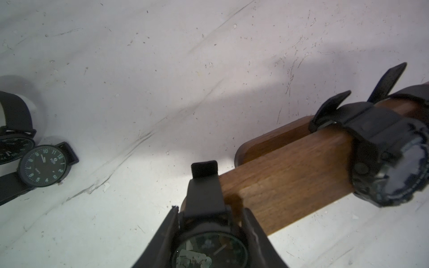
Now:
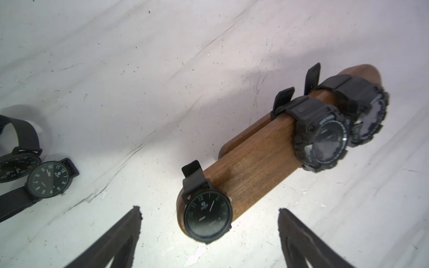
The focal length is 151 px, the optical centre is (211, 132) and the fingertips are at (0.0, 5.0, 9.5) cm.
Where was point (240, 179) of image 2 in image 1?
[270, 198]
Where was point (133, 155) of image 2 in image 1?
[141, 143]
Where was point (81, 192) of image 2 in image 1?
[81, 182]
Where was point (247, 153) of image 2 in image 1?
[287, 166]
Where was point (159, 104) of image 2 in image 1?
[173, 85]
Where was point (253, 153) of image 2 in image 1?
[295, 168]
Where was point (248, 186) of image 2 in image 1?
[278, 208]
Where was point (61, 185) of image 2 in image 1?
[58, 173]
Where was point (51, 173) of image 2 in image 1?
[47, 159]
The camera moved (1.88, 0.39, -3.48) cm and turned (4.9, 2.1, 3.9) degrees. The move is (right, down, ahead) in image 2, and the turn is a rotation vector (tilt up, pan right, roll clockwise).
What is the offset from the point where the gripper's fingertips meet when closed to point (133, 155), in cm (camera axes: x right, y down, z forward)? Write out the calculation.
Same point in image 1: (141, 143)
Lens distortion: small
Without the rotation = (141, 143) rotated by (-4.9, -2.1, -3.9) degrees = (135, 162)
Shift in y = 162 - 155 = 7 px, too small to triangulate
Estimated depth: about 20.4 cm
Right of the camera: about -10.4 cm
Down from the camera: about 2.9 cm
Offset = (right, down, depth) - fingertips = (-10.4, 2.9, 20.4) - (0.0, 5.0, 9.5) = (-10.4, -2.1, 10.9) cm
Between the fingers? no
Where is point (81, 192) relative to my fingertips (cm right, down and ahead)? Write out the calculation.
Same point in image 1: (81, 182)
Lens distortion: small
Without the rotation = (81, 182) rotated by (-4.9, -2.1, -3.9) degrees = (70, 208)
Shift in y = 208 - 192 = 16 px
Pixels from centre = 208 - 132 = 76 px
Depth = (focal length * move down - pixels from centre * move ahead) / shift = (151 * 0.39 - 76 * (-3.48)) / 16 = (58.89 - (-264.48)) / 16 = 323.37 / 16 = 20.2 cm
Right of the camera: about -17.4 cm
Down from the camera: about 7.6 cm
Offset = (right, down, depth) - fingertips = (-17.4, 7.6, 20.2) - (0.0, 5.0, 9.5) = (-17.4, 2.6, 10.7) cm
Between the fingers? no
